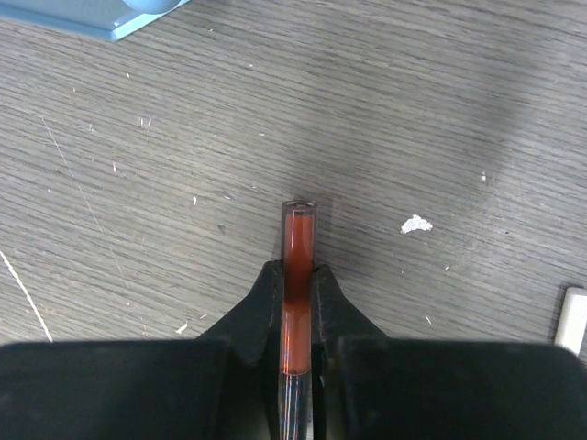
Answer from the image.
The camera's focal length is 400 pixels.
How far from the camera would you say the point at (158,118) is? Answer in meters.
0.148m.

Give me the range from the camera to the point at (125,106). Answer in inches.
It's 5.9in away.

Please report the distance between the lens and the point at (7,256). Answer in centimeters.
About 17.9cm from the camera.

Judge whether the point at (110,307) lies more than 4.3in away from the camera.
Yes.

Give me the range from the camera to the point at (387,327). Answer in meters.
About 0.151m.

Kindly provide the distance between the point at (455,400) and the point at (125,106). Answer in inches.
Estimated: 6.0in.

